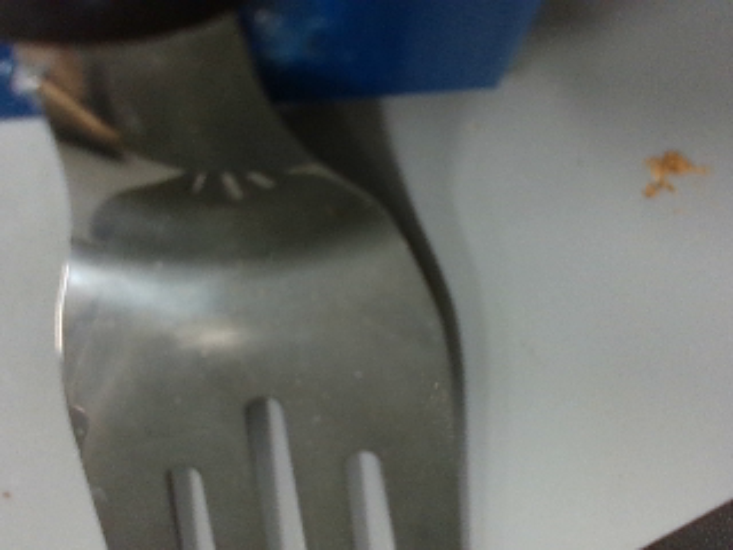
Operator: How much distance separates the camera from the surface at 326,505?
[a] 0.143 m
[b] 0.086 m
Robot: b
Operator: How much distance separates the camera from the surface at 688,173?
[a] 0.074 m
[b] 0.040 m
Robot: a
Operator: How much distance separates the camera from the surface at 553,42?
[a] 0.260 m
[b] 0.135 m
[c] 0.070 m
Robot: c
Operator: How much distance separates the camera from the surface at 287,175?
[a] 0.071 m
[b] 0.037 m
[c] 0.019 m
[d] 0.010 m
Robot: a
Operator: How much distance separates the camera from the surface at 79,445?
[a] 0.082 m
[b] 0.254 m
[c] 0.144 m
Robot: a
